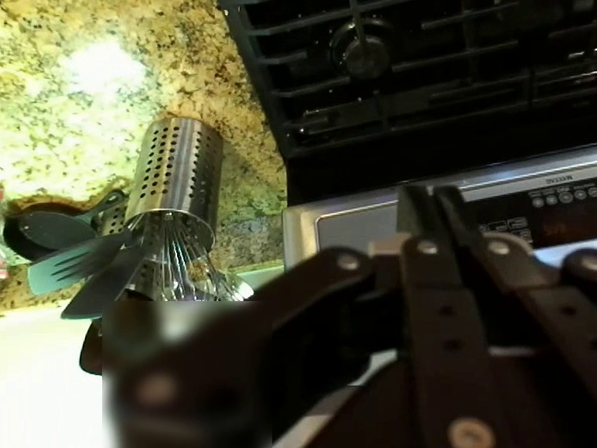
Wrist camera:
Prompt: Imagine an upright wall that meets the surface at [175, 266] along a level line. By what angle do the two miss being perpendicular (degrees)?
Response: 61°

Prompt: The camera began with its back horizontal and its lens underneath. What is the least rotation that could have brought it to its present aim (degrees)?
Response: 51°

